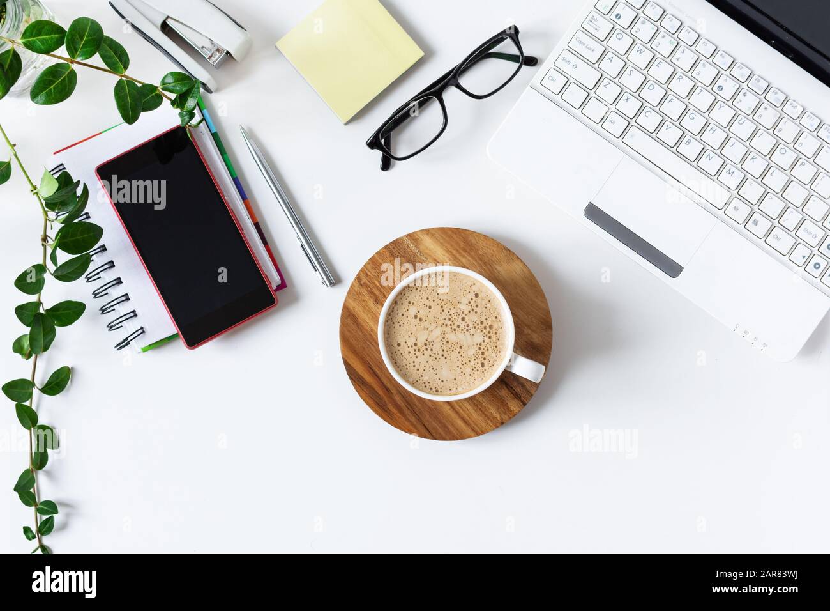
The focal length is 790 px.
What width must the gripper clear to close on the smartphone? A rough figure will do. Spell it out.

seven centimetres

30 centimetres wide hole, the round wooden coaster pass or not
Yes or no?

yes

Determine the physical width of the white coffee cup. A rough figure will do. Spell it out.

nine centimetres

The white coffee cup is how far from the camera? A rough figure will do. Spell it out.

fifty-two centimetres

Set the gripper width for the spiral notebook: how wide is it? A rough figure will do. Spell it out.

fourteen centimetres

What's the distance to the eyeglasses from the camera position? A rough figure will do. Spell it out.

fifty-eight centimetres

